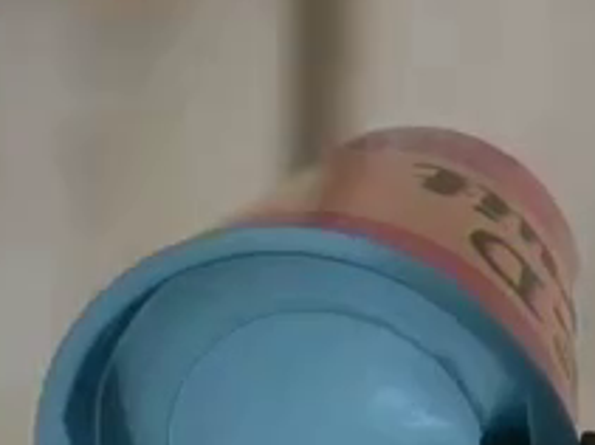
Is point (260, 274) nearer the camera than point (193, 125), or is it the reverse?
Point (260, 274) is nearer the lens.
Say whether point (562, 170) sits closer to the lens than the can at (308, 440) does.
no
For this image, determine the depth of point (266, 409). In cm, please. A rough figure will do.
About 11 cm.
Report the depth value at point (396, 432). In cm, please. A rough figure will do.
Estimated at 11 cm.
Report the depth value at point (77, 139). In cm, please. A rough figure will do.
It's about 30 cm away.
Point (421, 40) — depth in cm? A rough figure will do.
I'd say 31 cm.
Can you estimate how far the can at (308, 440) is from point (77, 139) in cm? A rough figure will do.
They're about 21 cm apart.
